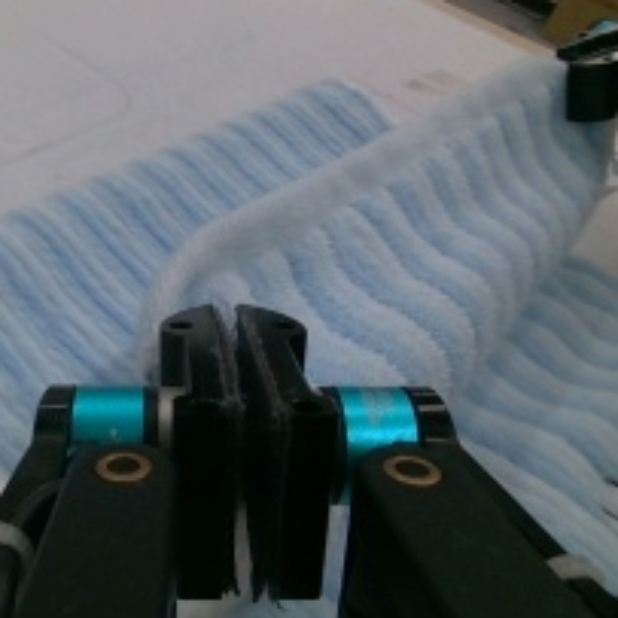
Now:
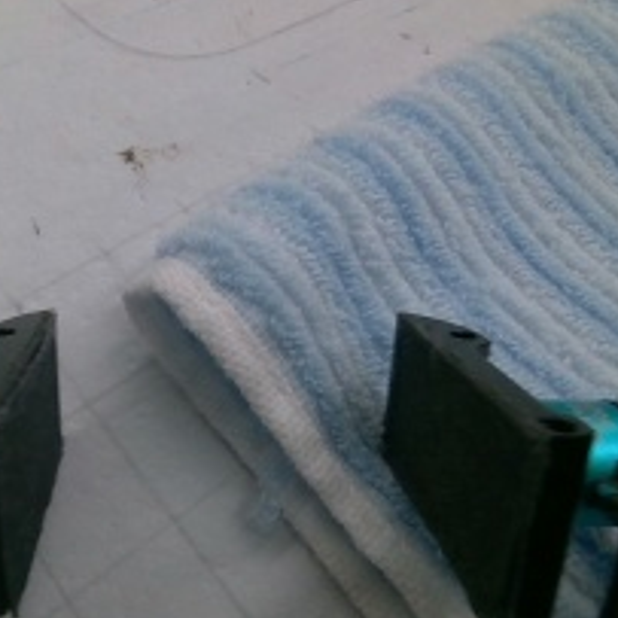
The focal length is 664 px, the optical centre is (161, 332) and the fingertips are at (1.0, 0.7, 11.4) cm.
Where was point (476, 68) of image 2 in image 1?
[72, 193]
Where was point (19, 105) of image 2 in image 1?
out of view
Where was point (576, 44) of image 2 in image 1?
[144, 179]
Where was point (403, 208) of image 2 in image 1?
[5, 268]
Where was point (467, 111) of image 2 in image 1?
[59, 217]
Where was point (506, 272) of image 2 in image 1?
[77, 305]
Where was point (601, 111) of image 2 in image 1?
[156, 216]
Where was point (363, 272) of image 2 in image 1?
out of view
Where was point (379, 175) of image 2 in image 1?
out of view
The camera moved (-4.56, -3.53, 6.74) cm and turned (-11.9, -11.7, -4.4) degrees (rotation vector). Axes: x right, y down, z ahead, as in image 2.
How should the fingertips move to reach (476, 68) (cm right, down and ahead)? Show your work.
Same point in image 1: (72, 193)
Lens distortion: small
With the camera's turn undone = (72, 193) rotated by (11.9, 11.7, 4.4) degrees = (224, 39)
Parallax in x = 224 - 476 = -252 px
Pixels from centre = 224 - 161 = 63 px
Depth = (focal length × move right - pixels from centre × move ahead) / parallax = (664 × (-4.56) - 63 × 6.74) / (-252) = (-3027.84 - 424.62) / (-252) = -3452.46 / (-252) = 13.7 cm
Right of the camera = (x - centre x) × depth / focal length = (476 - 161) × 13.7 / 664 = 6.5 cm
Down from the camera = (y - centre y) × depth / focal length = (68 - 332) × 13.7 / 664 = -5.4 cm
Offset = (right, down, depth) - fingertips = (6.5, -5.4, 13.7) - (1.0, 0.7, 11.4) = (5.5, -6.1, 2.3) cm
Between the fingers? no
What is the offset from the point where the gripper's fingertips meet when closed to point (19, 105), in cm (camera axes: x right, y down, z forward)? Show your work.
Same point in image 1: out of view, so can't triangulate
Estimated depth ≈ 14.7 cm
Right of the camera = (x - centre x) × depth / focal length = (19 - 161) × 14.7 / 664 = -3.1 cm
Down from the camera = (y - centre y) × depth / focal length = (105 - 332) × 14.7 / 664 = -5.0 cm
Offset = (right, down, depth) - fingertips = (-3.1, -5.0, 14.7) - (1.0, 0.7, 11.4) = (-4.1, -5.7, 3.3) cm
Between the fingers? no
